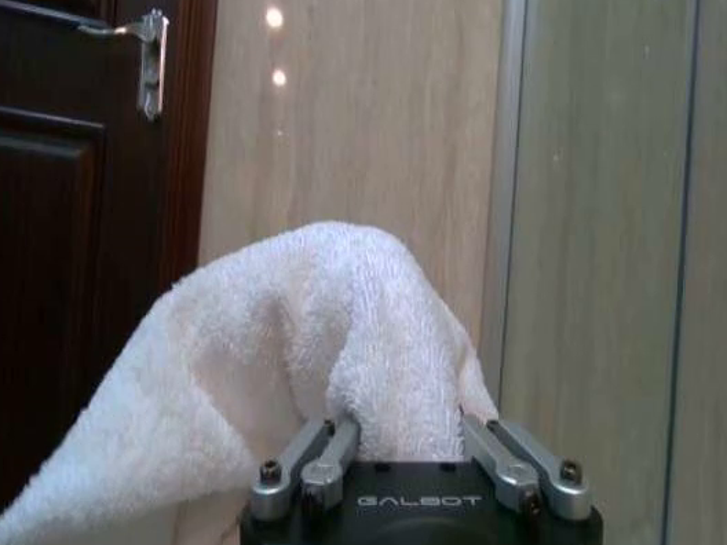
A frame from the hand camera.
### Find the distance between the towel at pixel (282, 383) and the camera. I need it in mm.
182 millimeters from the camera.

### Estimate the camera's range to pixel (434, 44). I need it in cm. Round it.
Maybe 81 centimeters.

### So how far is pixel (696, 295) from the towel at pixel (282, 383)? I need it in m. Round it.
Looks like 0.45 meters.

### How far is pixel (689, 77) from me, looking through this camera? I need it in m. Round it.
The depth is 0.46 meters.

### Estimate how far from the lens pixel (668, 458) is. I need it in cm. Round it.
Estimated at 45 centimeters.

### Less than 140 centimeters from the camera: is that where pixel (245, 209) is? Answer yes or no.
Yes.

